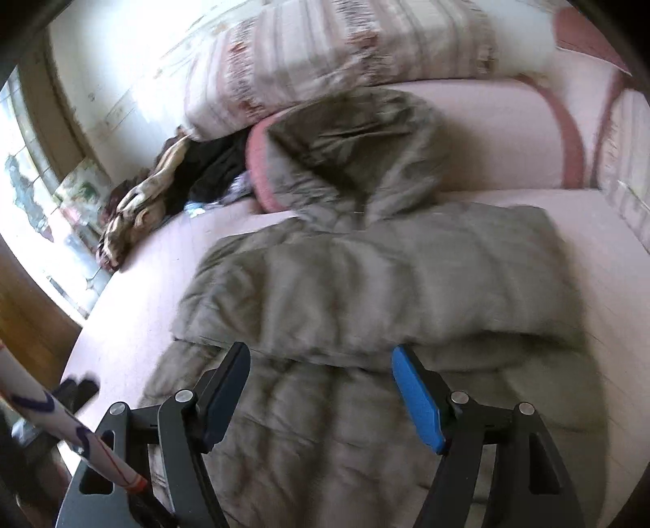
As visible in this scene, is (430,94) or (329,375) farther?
(430,94)

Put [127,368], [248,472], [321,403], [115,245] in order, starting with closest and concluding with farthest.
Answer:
[248,472] → [321,403] → [127,368] → [115,245]

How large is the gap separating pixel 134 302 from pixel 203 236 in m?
0.219

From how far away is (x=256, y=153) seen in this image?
51.7 centimetres

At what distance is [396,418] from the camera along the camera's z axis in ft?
0.505

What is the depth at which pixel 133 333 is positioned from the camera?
1.173 ft

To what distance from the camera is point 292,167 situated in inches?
14.63

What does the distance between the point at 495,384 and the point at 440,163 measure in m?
0.325

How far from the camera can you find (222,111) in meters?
0.471

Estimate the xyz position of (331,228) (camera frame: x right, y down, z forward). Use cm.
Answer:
(1.4, -7.3, 35.0)

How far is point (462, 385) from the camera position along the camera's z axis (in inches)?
6.57

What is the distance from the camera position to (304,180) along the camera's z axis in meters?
0.380

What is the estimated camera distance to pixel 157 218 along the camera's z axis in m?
0.663

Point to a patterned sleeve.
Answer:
[61,410]

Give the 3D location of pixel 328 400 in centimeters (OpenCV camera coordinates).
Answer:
(0.5, 9.7, 18.6)

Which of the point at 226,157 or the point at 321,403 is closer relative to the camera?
the point at 321,403

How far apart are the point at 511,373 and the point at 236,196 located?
655 millimetres

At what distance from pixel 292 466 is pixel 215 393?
125 millimetres

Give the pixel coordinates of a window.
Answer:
(29,179)
